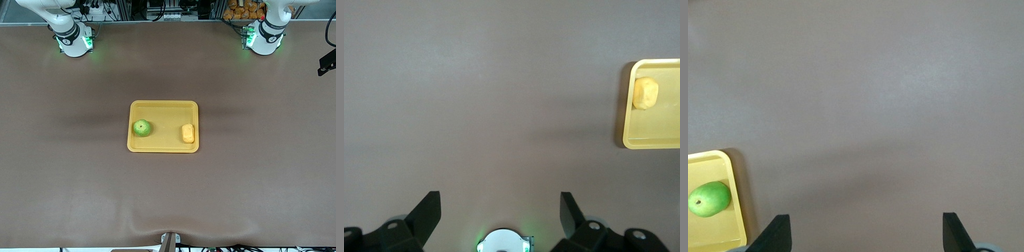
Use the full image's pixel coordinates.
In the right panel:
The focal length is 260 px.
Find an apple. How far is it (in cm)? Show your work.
Pixel: (708, 198)
Edges: (702, 184), (716, 214)
Size in pixels = sqrt((716 - 702)**2 + (214 - 184)**2) = 33 px
Physical size ~ 7.5 cm
Depth = focal length * physical size / size in pixels = 260 * 7.5 / 33 = 59.1 cm
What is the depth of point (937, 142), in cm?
63.2
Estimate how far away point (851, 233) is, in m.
0.653
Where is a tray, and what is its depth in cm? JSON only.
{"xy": [702, 237], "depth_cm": 66.1}
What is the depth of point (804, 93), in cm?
63.6
